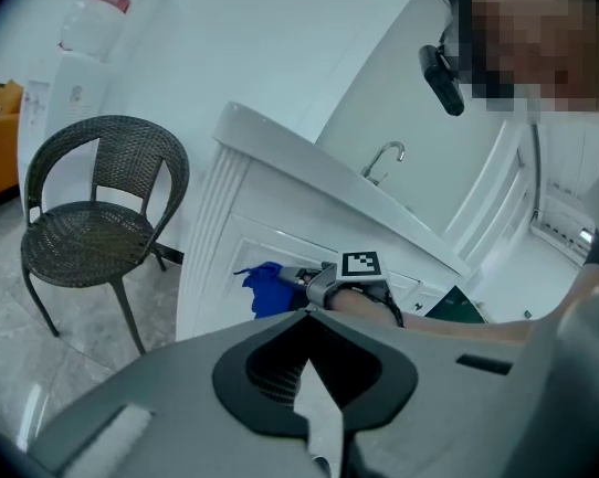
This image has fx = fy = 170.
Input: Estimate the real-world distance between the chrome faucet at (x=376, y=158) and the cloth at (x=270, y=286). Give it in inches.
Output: about 28.0 inches
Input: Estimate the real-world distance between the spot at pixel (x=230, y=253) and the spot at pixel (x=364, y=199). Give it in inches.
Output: about 9.7 inches
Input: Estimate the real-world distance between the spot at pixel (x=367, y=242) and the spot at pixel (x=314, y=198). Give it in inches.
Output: about 6.3 inches
